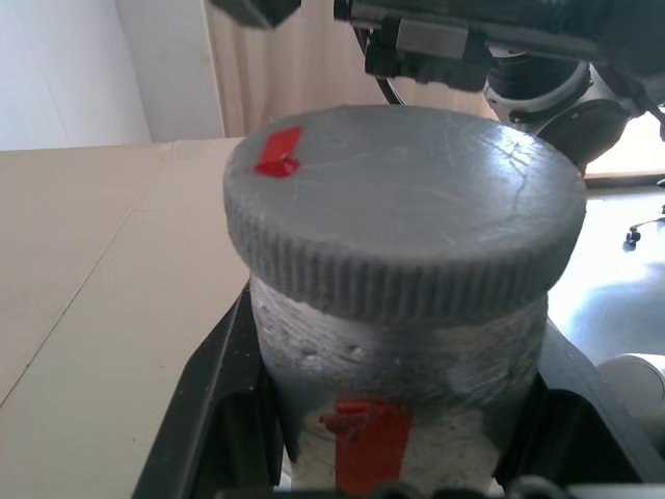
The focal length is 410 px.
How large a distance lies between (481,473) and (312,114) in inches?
2.59

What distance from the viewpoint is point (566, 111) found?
9.71 inches

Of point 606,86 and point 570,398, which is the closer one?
point 570,398

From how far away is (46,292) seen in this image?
357 millimetres

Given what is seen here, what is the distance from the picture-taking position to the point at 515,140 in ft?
0.214

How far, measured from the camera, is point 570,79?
23.6cm

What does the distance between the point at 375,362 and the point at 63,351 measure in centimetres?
32.7

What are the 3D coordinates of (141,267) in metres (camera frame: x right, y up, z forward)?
(-0.183, -0.017, 0.386)

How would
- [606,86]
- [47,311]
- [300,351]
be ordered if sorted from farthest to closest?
[47,311]
[606,86]
[300,351]

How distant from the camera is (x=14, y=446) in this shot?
0.780 ft

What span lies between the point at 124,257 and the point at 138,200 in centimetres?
13.1

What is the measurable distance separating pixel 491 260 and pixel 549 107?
24.3cm

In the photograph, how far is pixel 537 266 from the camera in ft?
0.176

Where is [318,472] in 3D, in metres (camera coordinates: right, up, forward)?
(-0.003, -0.037, 0.067)

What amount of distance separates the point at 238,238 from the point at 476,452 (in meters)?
0.049

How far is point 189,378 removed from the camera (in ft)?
0.199

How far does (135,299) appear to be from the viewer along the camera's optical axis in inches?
13.62

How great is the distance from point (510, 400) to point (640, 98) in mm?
268

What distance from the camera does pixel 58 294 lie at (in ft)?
1.166

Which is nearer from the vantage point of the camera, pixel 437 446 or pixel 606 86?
pixel 437 446

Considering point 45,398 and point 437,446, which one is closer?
point 437,446

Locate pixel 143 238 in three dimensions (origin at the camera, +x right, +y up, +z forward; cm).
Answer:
(-20.1, 1.2, 42.9)

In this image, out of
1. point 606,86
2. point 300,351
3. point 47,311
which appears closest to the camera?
point 300,351
